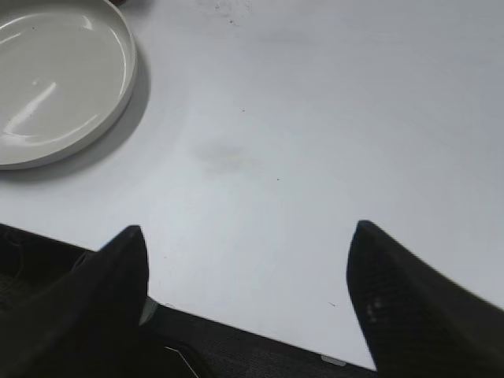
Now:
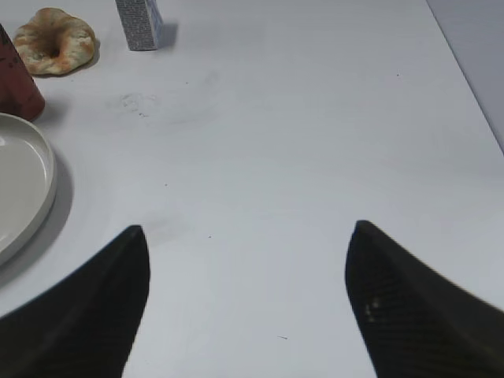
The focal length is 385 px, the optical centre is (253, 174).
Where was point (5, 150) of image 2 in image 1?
[90, 34]
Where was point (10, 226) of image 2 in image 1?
[84, 116]
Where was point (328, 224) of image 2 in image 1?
[410, 200]
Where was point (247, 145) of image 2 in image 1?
[341, 85]
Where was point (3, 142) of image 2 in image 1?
[89, 25]
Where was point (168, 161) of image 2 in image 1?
[251, 83]
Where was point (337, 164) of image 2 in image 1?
[439, 133]
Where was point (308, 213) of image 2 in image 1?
[390, 181]
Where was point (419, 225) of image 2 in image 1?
out of view
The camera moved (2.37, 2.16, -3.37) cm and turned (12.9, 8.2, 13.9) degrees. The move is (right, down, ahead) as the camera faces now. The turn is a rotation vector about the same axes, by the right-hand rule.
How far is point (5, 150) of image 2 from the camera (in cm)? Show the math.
Match in image 1: (90, 34)
Lens distortion: small
Corrected for the turn = (90, 34) rotated by (-12.9, -8.2, -13.9) degrees = (10, 169)
Parallax in y = 169 - 150 = 19 px
Pixels from centre = 169 - 174 = -5 px
Depth = (focal length * move down - pixels from centre * move ahead) / parallax = (385 * 2.16 - (-5) * (-3.37)) / 19 = (831.6 - 16.85) / 19 = 814.75 / 19 = 42.9 cm
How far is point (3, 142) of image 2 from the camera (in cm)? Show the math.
Match in image 1: (89, 25)
Lens distortion: small
Corrected for the turn = (89, 25) rotated by (-12.9, -8.2, -13.9) degrees = (7, 160)
Parallax in y = 160 - 142 = 18 px
Pixels from centre = 160 - 174 = -14 px
Depth = (focal length * move down - pixels from centre * move ahead) / parallax = (385 * 2.16 - (-14) * (-3.37)) / 18 = (831.6 - 47.18) / 18 = 784.42 / 18 = 43.6 cm
